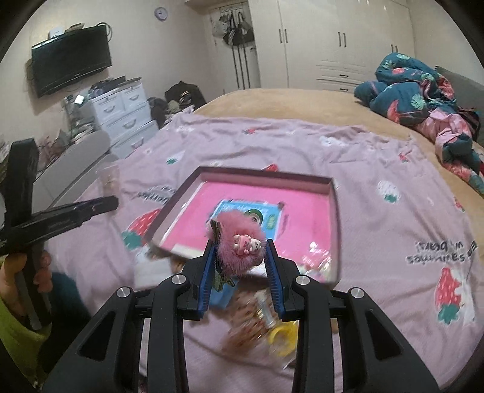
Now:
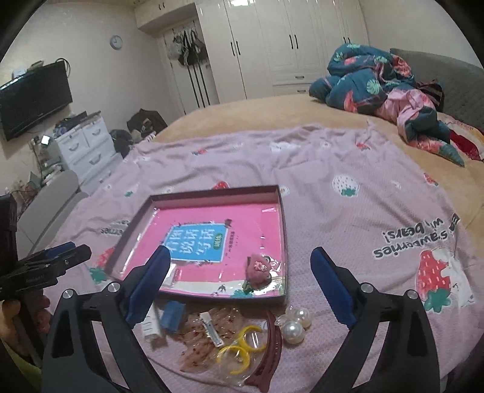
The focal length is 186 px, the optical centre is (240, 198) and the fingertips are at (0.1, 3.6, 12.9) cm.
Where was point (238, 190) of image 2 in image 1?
[293, 175]
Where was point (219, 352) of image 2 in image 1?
[268, 333]
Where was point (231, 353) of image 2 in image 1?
[278, 335]
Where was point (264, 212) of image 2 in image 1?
[316, 202]
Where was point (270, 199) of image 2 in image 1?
[322, 190]
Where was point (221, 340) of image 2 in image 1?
[273, 321]
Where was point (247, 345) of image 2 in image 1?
[296, 328]
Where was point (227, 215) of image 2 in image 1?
[279, 198]
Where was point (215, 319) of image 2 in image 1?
[268, 300]
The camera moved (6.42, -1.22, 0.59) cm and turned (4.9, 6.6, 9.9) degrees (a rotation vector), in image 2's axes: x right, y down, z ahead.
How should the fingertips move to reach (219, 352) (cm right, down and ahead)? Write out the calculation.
Same point in image 1: (268, 333)
Lens distortion: too large to triangulate
Depth by eye ≈ 14.6 cm
Right of the camera ≈ -2.2 cm
Down from the camera ≈ 16.4 cm
From the fingertips = (right, down, depth) - fingertips = (-2.2, 16.4, 14.6) - (0.1, 3.6, 12.9) = (-2.3, 12.8, 1.7) cm
Between the fingers? no
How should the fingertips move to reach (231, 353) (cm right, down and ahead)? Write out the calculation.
Same point in image 1: (278, 335)
Lens distortion: too large to triangulate
Depth by eye ≈ 15.6 cm
Right of the camera ≈ -1.0 cm
Down from the camera ≈ 17.6 cm
From the fingertips = (right, down, depth) - fingertips = (-1.0, 17.6, 15.6) - (0.1, 3.6, 12.9) = (-1.1, 14.0, 2.7) cm
Between the fingers? no
